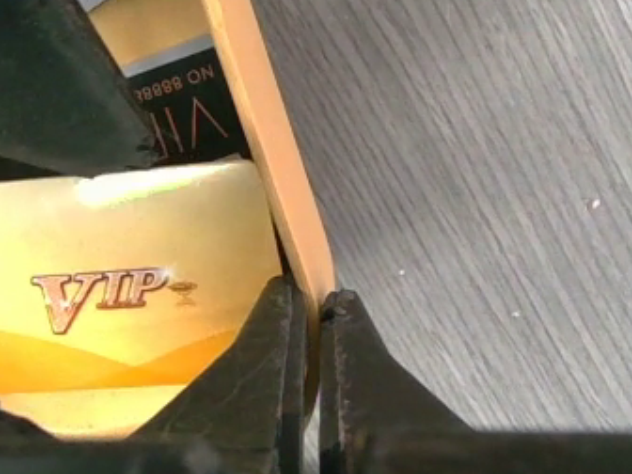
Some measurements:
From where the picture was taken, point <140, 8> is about 0.17m away.
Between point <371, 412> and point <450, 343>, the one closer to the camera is point <371, 412>.
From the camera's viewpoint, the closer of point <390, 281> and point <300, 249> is point <300, 249>.
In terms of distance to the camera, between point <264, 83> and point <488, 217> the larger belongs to point <488, 217>.
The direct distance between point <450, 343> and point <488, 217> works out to 0.04m.
